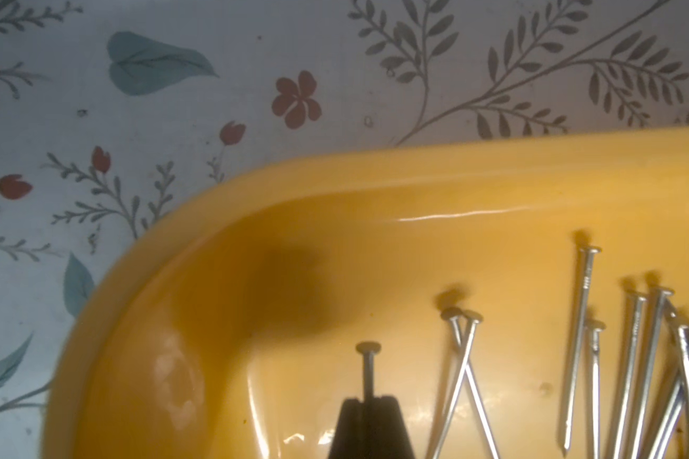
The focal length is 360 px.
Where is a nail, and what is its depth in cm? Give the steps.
Position in the image: (588, 251)
Endpoints: (562, 430), (590, 246)
Span in the image = √((590 − 562)² + (430 − 246)²) = 186 px
True span ≈ 6.6 cm
Distance from the camera = focal length × true span ÷ span in the image = 360 × 6.6 ÷ 186 = 12.8 cm
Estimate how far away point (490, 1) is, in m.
0.12
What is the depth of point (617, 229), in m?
0.13
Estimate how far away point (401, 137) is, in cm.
12.0
